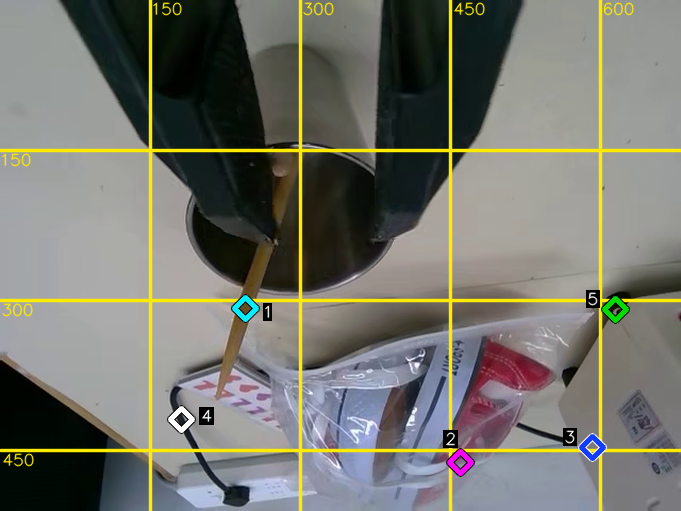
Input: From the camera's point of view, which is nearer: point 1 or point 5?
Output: Point 1
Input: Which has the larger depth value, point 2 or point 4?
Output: Point 4
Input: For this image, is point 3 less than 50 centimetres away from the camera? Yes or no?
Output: Yes
